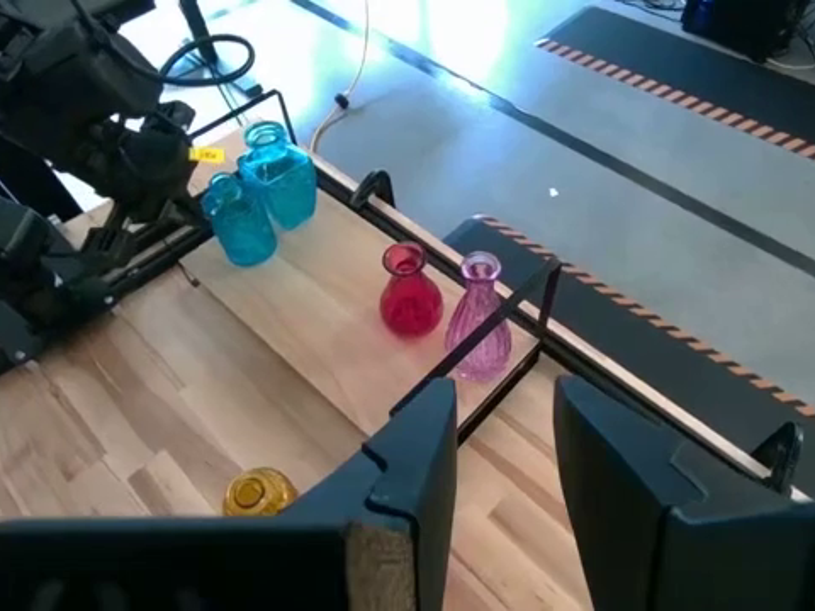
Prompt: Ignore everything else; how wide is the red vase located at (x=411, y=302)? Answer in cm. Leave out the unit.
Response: 5.6

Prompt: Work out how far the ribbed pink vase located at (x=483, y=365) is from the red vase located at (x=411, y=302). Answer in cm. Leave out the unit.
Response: 9.6

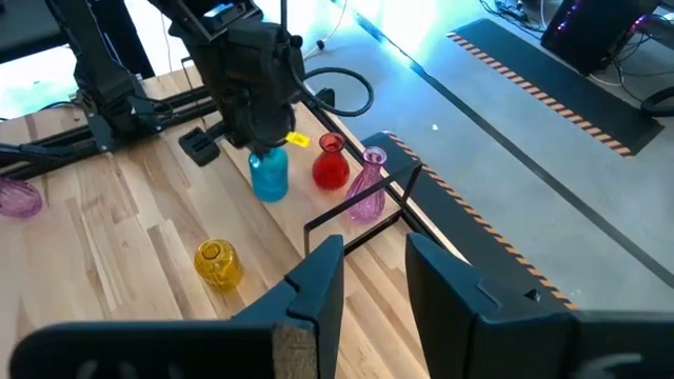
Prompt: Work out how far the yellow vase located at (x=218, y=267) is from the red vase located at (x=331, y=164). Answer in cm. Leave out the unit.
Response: 23.9

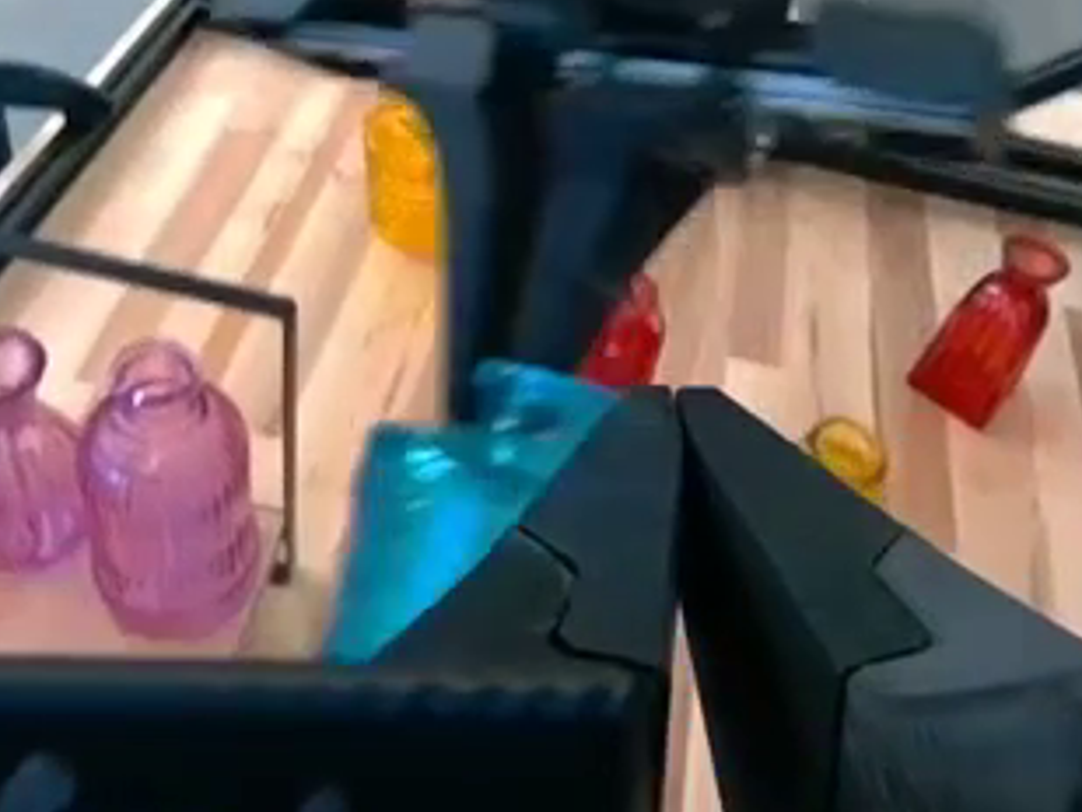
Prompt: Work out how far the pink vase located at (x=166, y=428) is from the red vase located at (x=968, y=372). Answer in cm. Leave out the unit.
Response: 44.2

